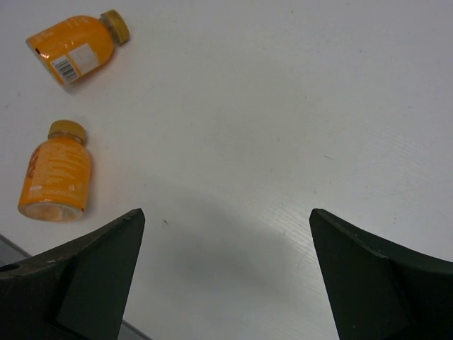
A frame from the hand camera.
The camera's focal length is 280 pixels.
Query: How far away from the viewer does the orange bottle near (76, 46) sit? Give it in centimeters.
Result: 33.9 cm
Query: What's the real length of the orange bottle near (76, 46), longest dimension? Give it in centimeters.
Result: 11.6 cm
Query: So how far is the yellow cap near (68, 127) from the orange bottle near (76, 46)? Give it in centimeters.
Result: 10.0 cm
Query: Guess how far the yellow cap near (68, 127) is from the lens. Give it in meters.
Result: 0.337 m
